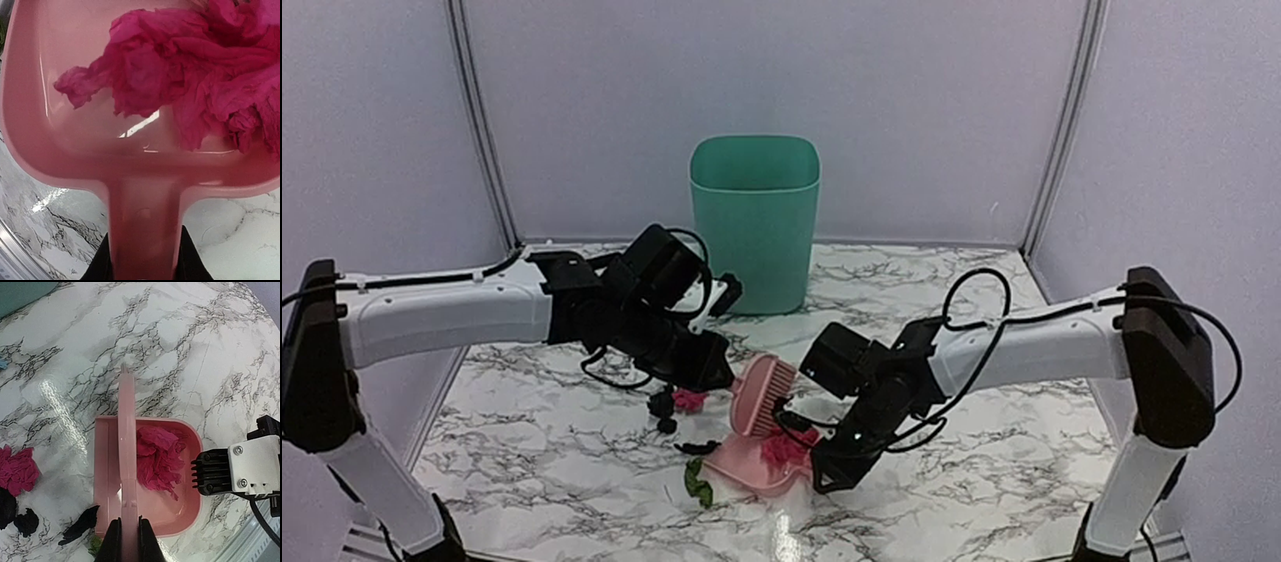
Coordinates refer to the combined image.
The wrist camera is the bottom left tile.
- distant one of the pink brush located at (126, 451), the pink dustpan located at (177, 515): The pink dustpan.
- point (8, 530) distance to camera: 0.169 meters.
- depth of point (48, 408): 0.209 meters.
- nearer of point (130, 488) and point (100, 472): Point (130, 488).
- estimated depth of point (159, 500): 0.227 meters.
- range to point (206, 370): 0.295 meters.
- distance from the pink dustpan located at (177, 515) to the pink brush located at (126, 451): 0.168 meters.
